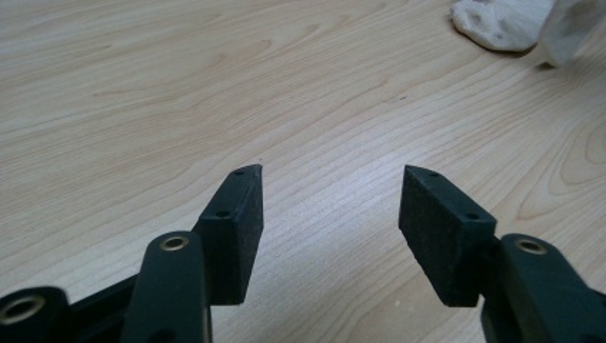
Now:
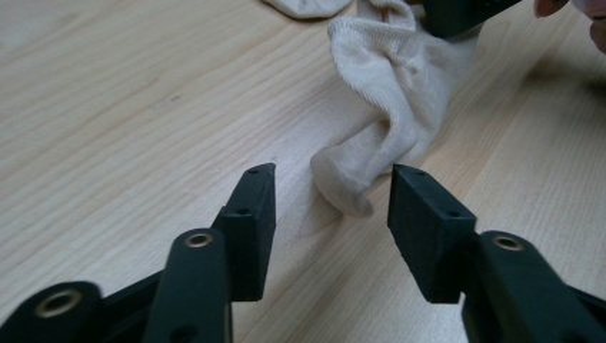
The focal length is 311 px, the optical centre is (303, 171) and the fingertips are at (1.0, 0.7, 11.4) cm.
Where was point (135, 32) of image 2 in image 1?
[361, 43]
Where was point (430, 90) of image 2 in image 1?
out of view
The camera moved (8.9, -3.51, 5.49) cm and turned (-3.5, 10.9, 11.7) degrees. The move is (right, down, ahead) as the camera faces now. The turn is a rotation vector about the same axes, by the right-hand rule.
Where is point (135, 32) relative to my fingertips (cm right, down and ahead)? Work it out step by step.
In image 1: (361, 43)
Lens distortion: small
With the camera's turn undone = (361, 43) rotated by (3.5, -10.9, -11.7) degrees = (273, 18)
Shift in x = 273 − 135 = 138 px
Pixels from centre = 273 − 303 = -30 px
Depth = (focal length × move right − pixels from centre × move ahead) / shift = (311 × 8.9 − (-30) × 5.49) / 138 = (2767.9 − (-164.7)) / 138 = 2932.6 / 138 = 21.3 cm
Right of the camera ≈ -11.6 cm
Down from the camera ≈ -9.7 cm
Offset = (right, down, depth) − fingertips = (-11.6, -9.7, 21.3) − (1.0, 0.7, 11.4) = (-12.6, -10.4, 9.9) cm
Between the fingers? no
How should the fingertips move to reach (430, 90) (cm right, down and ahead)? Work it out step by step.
In image 1: out of view, so can't triangulate
Depth ≈ 14.3 cm
Right of the camera = (x − centre x) × depth / focal length = (430 − 303) × 14.3 / 311 = 5.8 cm
Down from the camera = (y − centre y) × depth / focal length = (90 − 171) × 14.3 / 311 = -3.7 cm
Offset = (right, down, depth) − fingertips = (5.8, -3.7, 14.3) − (1.0, 0.7, 11.4) = (4.8, -4.4, 2.9) cm
Between the fingers? no
